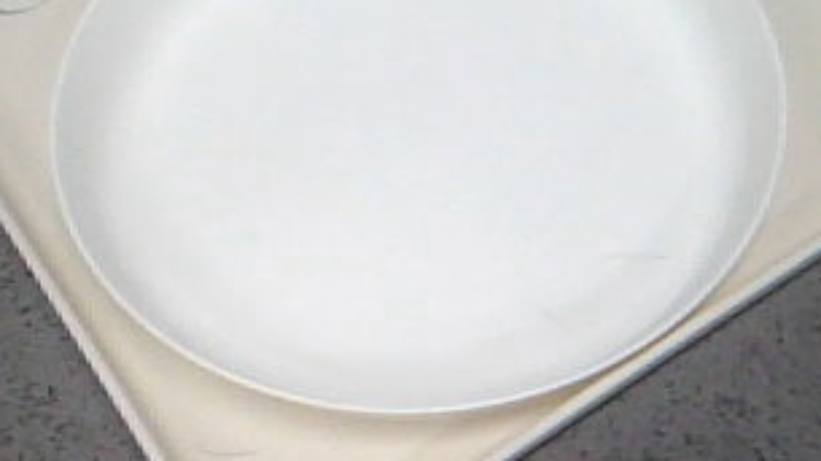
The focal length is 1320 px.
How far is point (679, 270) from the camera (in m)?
0.31
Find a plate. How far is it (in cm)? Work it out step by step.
Location: (423, 111)
Opposite edges: (55, 125), (781, 125)
Size in the image = 781 − 55 = 726 px
Real size ≈ 18.3 cm
Distance from the camera = focal length × real size ÷ size in the image = 1320 × 18.3 ÷ 726 = 33.3 cm
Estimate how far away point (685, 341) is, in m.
0.31
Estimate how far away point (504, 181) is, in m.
0.34
